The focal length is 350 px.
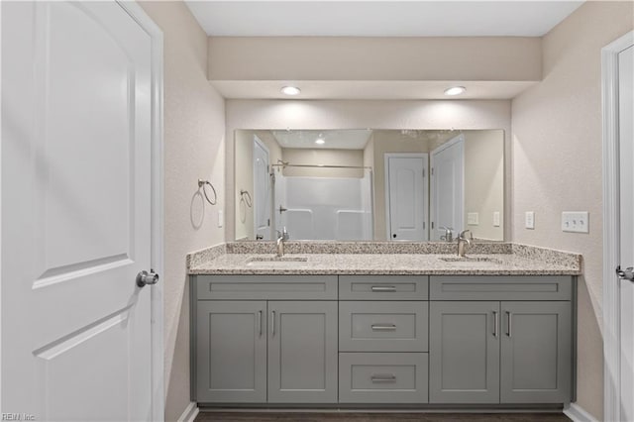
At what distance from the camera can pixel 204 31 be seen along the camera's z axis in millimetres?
2240

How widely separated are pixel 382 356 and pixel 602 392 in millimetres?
1130

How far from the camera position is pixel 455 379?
2006mm

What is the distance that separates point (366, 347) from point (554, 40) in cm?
219

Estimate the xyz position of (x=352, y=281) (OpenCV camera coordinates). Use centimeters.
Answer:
(20, 41, 202)

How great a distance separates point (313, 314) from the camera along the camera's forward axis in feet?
6.61

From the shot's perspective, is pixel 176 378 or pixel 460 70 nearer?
pixel 176 378

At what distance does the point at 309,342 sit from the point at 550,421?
142 centimetres

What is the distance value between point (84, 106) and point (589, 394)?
107 inches

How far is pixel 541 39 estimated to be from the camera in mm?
2295

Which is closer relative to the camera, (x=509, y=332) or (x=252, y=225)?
(x=509, y=332)

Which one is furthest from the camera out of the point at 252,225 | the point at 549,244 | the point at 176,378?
the point at 252,225

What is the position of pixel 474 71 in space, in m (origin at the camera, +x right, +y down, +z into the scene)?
(1.02, -0.90, 2.29)

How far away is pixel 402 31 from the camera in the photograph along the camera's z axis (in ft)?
7.34

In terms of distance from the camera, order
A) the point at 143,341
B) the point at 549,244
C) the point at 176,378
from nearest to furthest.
the point at 143,341 < the point at 176,378 < the point at 549,244

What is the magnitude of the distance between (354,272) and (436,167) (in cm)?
119

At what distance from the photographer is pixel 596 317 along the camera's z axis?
6.15 ft

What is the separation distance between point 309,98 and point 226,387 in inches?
79.1

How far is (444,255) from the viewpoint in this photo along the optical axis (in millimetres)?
2646

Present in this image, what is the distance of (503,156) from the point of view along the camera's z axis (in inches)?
105

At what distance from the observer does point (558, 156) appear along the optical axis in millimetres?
2125

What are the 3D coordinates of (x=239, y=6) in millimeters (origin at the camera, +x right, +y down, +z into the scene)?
(-439, -1155, 1988)

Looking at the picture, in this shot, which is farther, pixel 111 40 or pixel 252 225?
pixel 252 225
